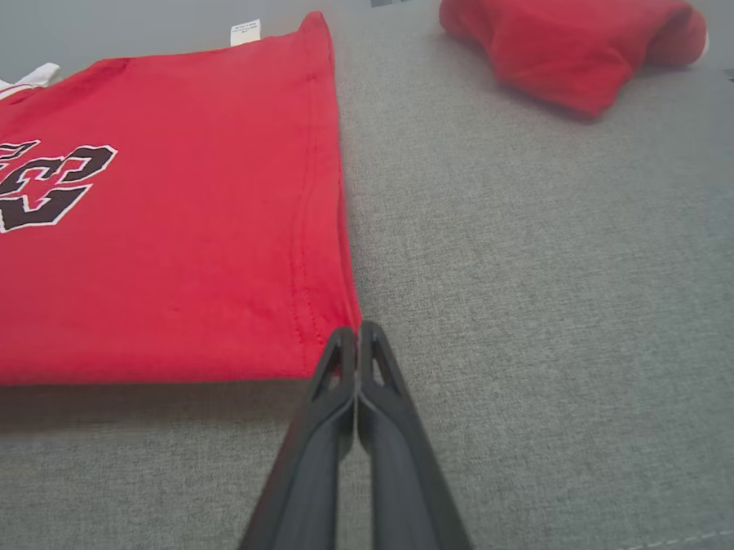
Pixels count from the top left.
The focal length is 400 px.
(1) What's farther from the viewpoint: the surface at (94, 275) or the surface at (681, 87)?
Solution: I think the surface at (681, 87).
(2) Taking depth into account, what's the distance between the surface at (533, 127) and the surface at (94, 275)? Answer in cm. A rough figure will do.
Solution: Around 24 centimetres.
(3) Depth order question: does the surface at (533, 127) come after the surface at (207, 84) going away from the camera? Write 1 for yes and 0 for no.
Solution: 0
